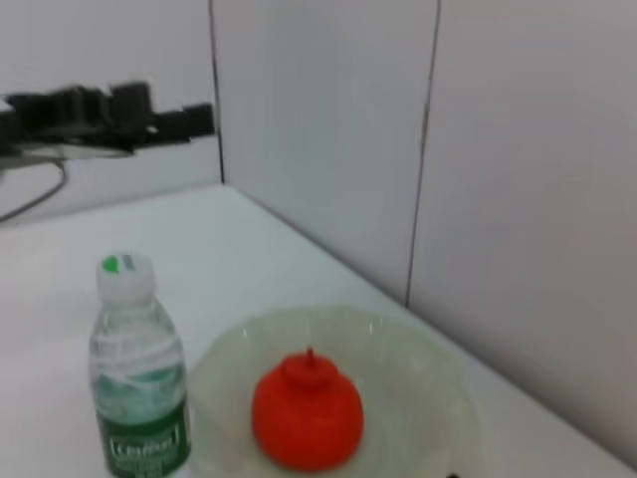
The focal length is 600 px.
(1) Width of the orange at [308, 412] please.
Solution: 8.8 cm.
(2) How much distance separates the camera from the bottle at [140, 389]?
Solution: 37.6 cm.
